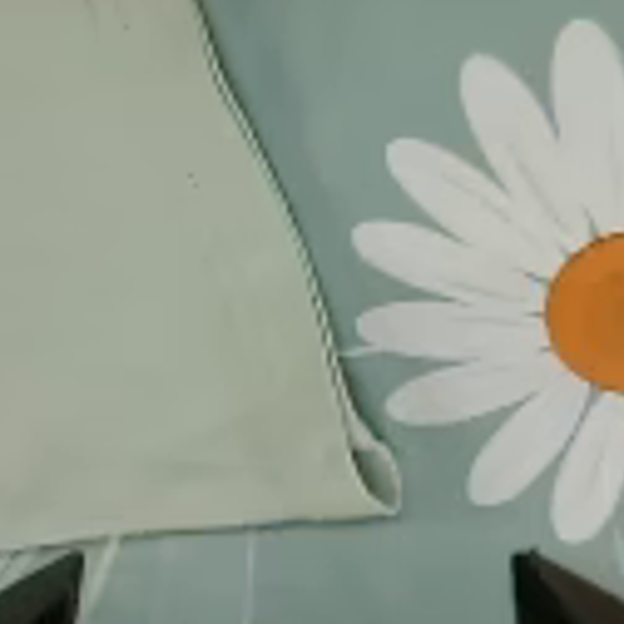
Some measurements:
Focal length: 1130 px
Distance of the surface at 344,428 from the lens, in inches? about 10.6 inches
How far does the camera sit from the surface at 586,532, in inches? about 10.2 inches
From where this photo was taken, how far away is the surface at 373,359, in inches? about 10.2 inches
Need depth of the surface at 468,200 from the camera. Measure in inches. about 9.3 inches
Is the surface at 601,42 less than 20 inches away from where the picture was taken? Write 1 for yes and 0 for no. 1
